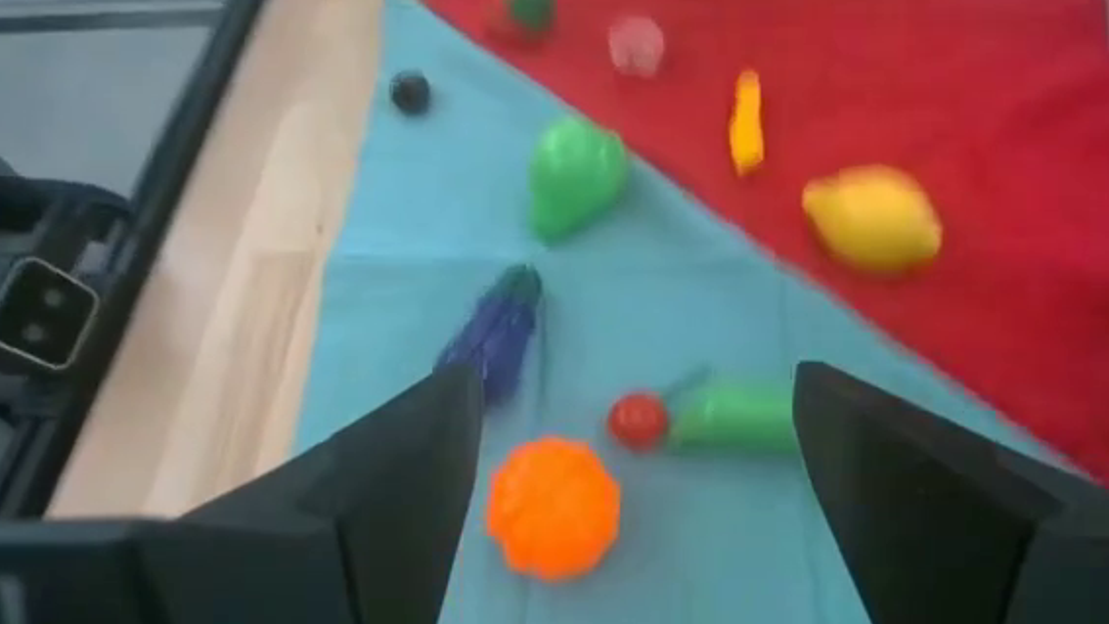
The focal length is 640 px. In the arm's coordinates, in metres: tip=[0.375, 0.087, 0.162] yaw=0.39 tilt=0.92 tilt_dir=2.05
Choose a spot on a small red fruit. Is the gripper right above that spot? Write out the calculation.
Small red fruit: at (638, 411)
Spot straight below the gripper: (662, 562)
Offset right in the image ≈ -0.006 m
Offset up in the image ≈ 0.056 m
Image right, in the arm's axes = (cos(yaw), sin(yaw)) = (cos(0.39), sin(0.39)) = (0.925, 0.380)
Image up, in the arm's axes = (-sin(yaw), cos(yaw)) = (-0.380, 0.925)
Move = offset right × image right + offset up × image up = -0.006 × (0.925, 0.380) + 0.056 × (-0.380, 0.925) = (-0.027, 0.050) m
Goal = tip + move = (0.375, 0.087) + (-0.027, 0.050) = (0.348, 0.137) m
Length of the move = √((-0.027)² + 0.050²) = 0.057 m
Lined up (within 0.02 m)? 0.057 ≥ 0.02, so no
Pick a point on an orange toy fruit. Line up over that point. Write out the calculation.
Orange toy fruit: at (552, 521)
Spot straight below the gripper: (662, 562)
Offset right in the image ≈ -0.038 m
Offset up in the image ≈ 0.009 m
Image right, in the arm's axes = (cos(yaw), sin(yaw)) = (cos(0.39), sin(0.39)) = (0.925, 0.380)
Image up, in the arm's axes = (-sin(yaw), cos(yaw)) = (-0.380, 0.925)
Move = offset right × image right + offset up × image up = -0.038 × (0.925, 0.380) + 0.009 × (-0.380, 0.925) = (-0.039, -0.006) m
Goal = tip + move = (0.375, 0.087) + (-0.039, -0.006) = (0.336, 0.081) m
Length of the move = √((-0.039)² + (-0.006)²) = 0.039 m
Lined up before the move (within 0.02 m)? 0.039 ≥ 0.02, so no
